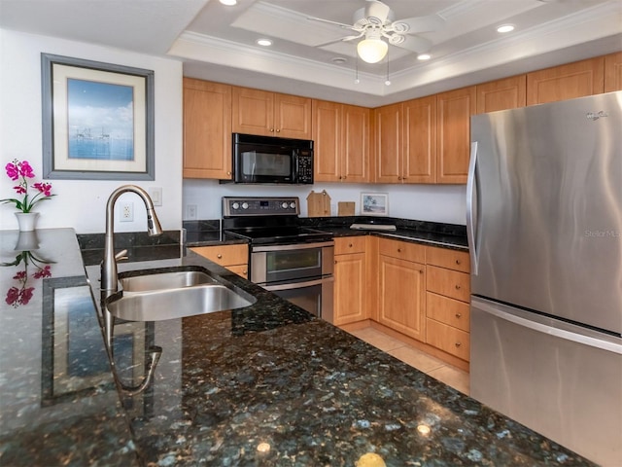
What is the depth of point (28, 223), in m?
2.133
